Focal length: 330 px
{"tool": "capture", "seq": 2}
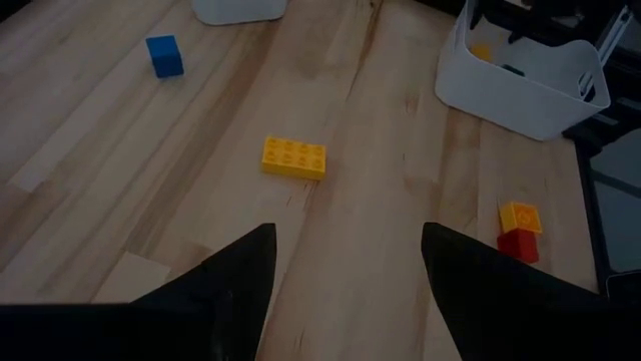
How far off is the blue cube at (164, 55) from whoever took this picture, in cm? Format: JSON {"result_cm": 34.3}
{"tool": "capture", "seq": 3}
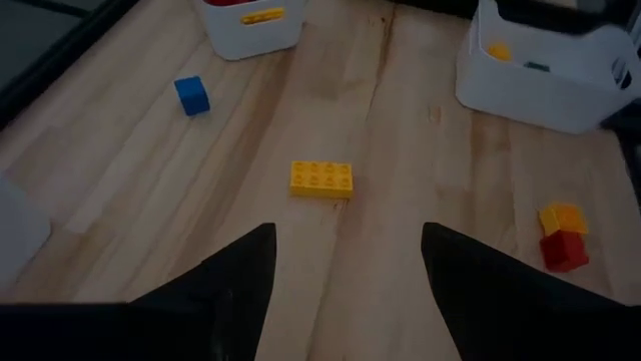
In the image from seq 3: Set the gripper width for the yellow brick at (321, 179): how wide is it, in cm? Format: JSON {"result_cm": 3.8}
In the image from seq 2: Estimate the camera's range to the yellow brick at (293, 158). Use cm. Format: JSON {"result_cm": 32.8}
